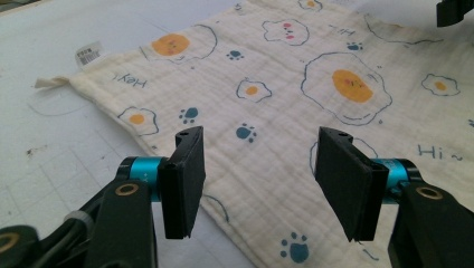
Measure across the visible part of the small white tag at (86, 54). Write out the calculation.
Physical size ≈ 3.1 cm
Opposite edges: (76, 62), (101, 45)
Size in the image = √((101 − 76)² + (62 − 45)²) = 30 px
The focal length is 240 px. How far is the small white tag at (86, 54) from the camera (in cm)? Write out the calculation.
Depth = focal length × physical size ÷ size in the image = 240 × 3.1 ÷ 30 = 24.8 cm
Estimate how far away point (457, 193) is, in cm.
14.4
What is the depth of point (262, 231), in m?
0.130
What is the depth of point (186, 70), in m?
0.220
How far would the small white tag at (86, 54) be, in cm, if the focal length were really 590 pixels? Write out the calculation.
Depth = focal length × physical size ÷ size in the image = 590 × 3.1 ÷ 30 = 61.0 cm
